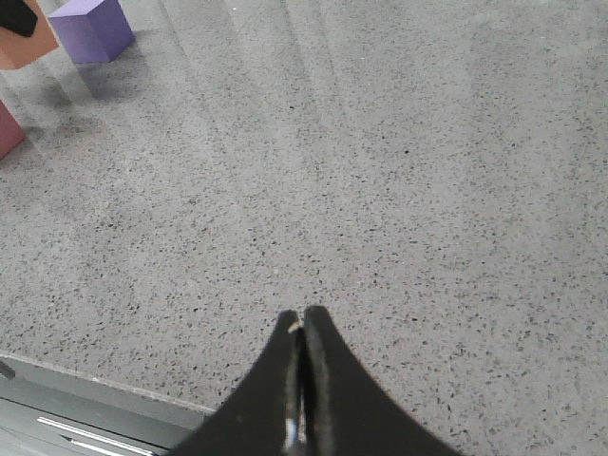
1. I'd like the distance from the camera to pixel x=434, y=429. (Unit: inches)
8.5 in from the camera.
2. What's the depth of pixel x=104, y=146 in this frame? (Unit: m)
Looks like 0.445 m.
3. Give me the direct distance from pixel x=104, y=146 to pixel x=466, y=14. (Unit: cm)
38.7 cm or so.
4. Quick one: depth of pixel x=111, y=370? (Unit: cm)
Depth: 27.1 cm.
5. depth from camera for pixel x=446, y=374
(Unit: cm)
I'd say 23.1 cm.
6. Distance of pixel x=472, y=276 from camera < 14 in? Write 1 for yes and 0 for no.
1
